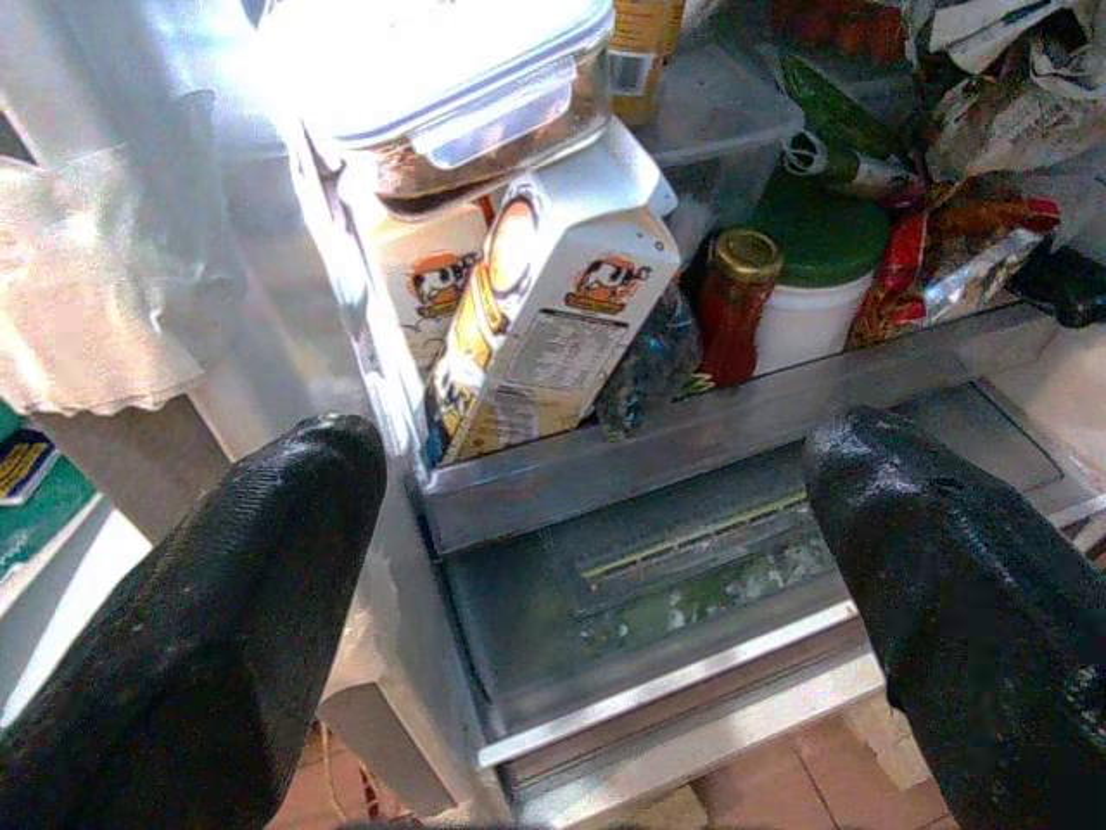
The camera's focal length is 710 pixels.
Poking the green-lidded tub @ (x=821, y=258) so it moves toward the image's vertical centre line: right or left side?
right
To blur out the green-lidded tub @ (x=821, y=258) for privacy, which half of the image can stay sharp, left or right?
left
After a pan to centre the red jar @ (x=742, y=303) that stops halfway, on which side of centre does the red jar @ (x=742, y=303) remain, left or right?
right
